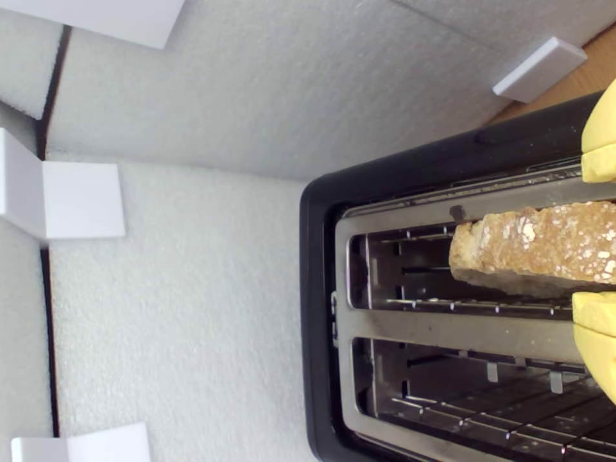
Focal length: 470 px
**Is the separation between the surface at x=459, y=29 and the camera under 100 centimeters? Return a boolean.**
True

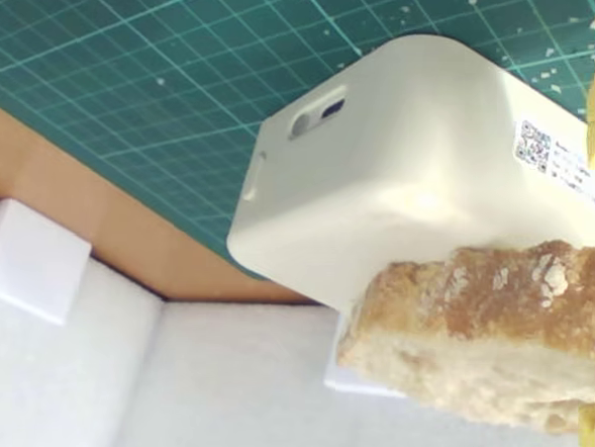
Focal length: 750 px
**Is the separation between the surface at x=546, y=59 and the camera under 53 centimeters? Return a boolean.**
True

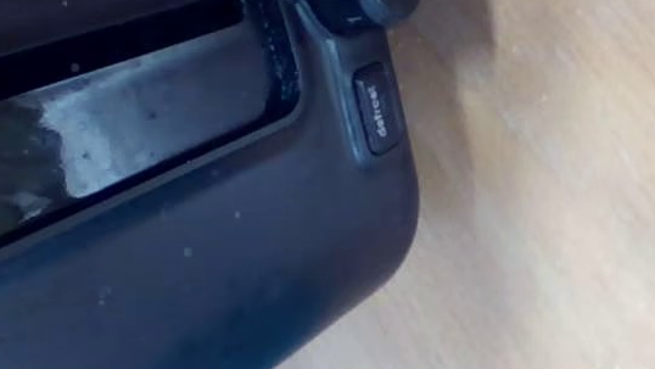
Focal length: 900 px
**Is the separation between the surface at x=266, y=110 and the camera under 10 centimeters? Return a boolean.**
False

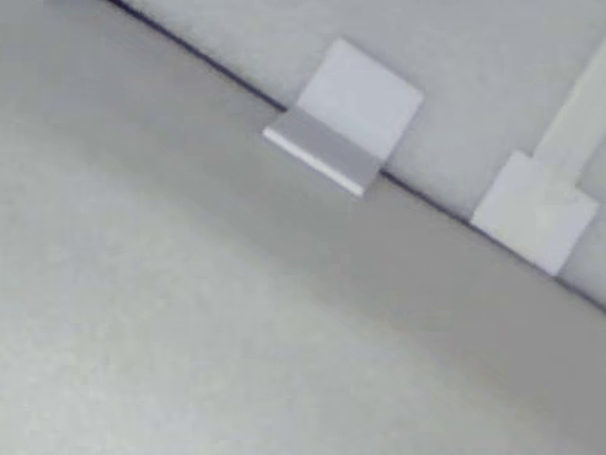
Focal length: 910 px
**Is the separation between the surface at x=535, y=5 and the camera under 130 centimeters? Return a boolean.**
True

